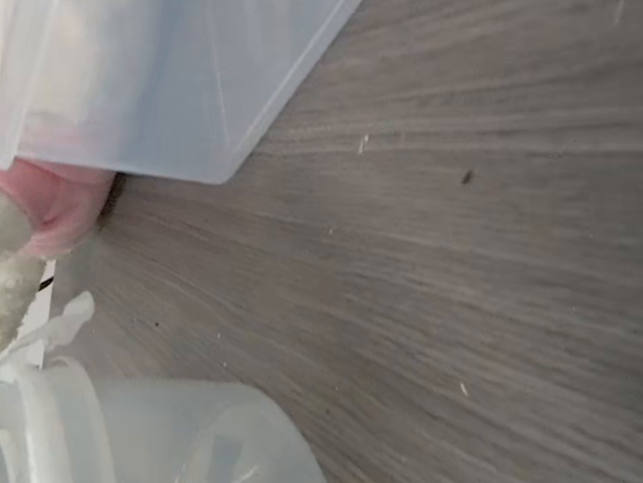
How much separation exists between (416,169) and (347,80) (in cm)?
4.9

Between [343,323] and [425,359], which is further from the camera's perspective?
[343,323]

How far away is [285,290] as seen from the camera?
0.773ft

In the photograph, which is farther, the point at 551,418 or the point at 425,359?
the point at 425,359

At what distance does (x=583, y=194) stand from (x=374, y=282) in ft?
0.232

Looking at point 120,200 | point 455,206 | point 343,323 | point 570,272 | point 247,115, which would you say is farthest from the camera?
point 120,200

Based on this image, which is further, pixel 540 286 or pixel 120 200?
pixel 120 200

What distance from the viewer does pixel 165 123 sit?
22.5 cm

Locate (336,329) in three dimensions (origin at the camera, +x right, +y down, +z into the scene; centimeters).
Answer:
(0.4, 2.6, 20.4)

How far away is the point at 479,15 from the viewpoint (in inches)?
6.42

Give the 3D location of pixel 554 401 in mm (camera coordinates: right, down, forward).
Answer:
(47, 30, 135)

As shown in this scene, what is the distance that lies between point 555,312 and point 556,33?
57mm

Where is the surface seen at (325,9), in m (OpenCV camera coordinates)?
(0.000, -0.070, 0.202)

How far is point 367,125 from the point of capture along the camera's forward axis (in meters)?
0.200

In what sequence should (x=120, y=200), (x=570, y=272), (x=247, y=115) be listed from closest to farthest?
1. (x=570, y=272)
2. (x=247, y=115)
3. (x=120, y=200)

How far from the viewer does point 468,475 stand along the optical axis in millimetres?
153

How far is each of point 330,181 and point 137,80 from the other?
0.072 meters

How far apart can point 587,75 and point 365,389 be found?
0.100 m

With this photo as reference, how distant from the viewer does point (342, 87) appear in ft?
0.700

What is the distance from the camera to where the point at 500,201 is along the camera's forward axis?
0.152 metres

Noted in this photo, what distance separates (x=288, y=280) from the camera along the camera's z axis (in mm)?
233

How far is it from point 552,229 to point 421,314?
44mm

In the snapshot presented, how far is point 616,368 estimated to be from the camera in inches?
4.91
